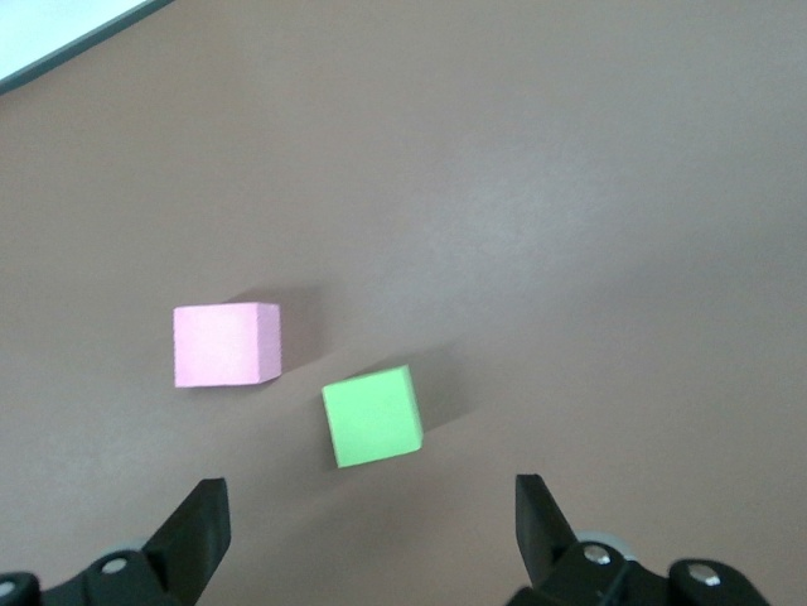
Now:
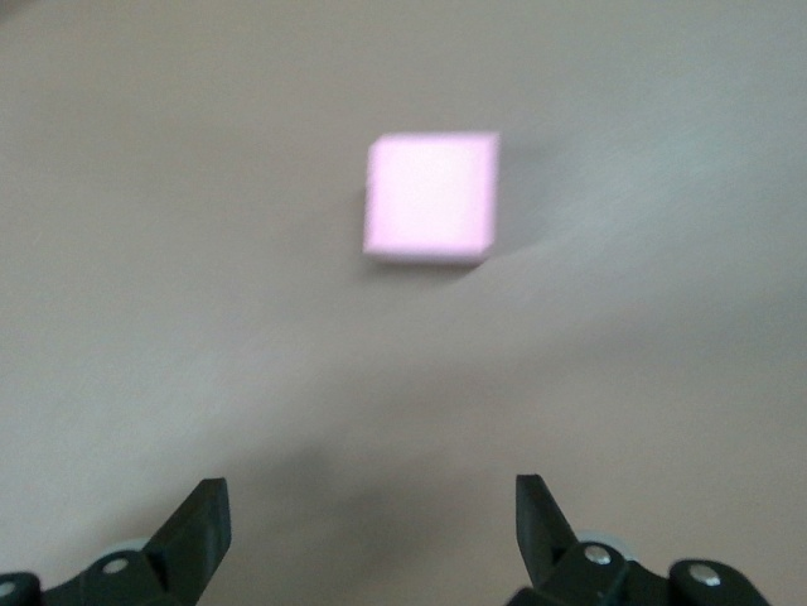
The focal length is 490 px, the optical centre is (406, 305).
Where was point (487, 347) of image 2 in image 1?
[292, 438]
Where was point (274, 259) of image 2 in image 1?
[124, 384]
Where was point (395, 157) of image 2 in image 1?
[188, 322]
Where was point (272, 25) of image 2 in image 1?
[108, 200]
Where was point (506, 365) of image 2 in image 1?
[307, 450]
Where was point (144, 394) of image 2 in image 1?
[24, 503]
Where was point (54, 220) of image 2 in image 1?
out of view
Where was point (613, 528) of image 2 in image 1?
[395, 562]
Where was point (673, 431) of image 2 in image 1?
[430, 485]
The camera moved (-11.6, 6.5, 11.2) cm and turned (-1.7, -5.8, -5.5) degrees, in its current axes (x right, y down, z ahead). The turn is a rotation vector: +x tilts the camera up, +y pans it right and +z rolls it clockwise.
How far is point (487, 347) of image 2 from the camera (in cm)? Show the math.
Match in image 1: (292, 438)
Lens distortion: small
With the camera's turn undone = (292, 438) rotated by (1.7, 5.8, 5.5) degrees = (333, 411)
Parallax in x = 333 - 487 = -154 px
Pixels from centre = 333 - 406 = -73 px
Depth = (focal length * move right - pixels from centre * move ahead) / parallax = (490 * (-11.6) - (-73) * 11.2) / (-154) = (-5684 - (-817.6)) / (-154) = -4866.4 / (-154) = 31.6 cm
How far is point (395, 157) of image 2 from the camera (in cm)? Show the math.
Match in image 1: (188, 322)
Lens distortion: small
With the camera's turn undone = (188, 322) rotated by (1.7, 5.8, 5.5) degrees = (245, 289)
Parallax in x = 245 - 395 = -150 px
Pixels from centre = 245 - 406 = -161 px
Depth = (focal length * move right - pixels from centre * move ahead) / parallax = (490 * (-11.6) - (-161) * 11.2) / (-150) = (-5684 - (-1803.2)) / (-150) = -3880.8 / (-150) = 25.9 cm
